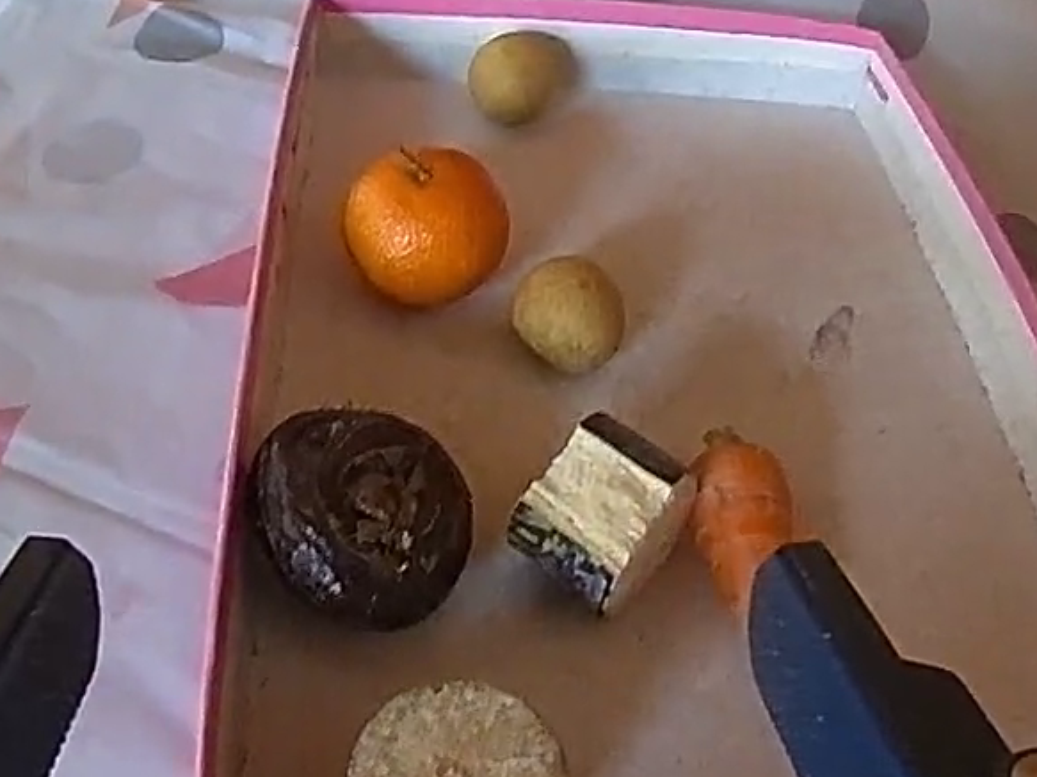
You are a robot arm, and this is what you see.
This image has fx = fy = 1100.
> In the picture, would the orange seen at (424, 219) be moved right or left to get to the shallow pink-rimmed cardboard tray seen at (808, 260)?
right
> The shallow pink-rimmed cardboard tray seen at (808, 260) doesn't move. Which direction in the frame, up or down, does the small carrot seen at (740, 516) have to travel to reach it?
up
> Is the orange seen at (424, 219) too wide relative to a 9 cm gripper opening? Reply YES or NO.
NO
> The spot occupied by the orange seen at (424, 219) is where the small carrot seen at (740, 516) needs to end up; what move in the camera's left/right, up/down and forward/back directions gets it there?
6.3 cm left, 6.1 cm up, 4.2 cm forward
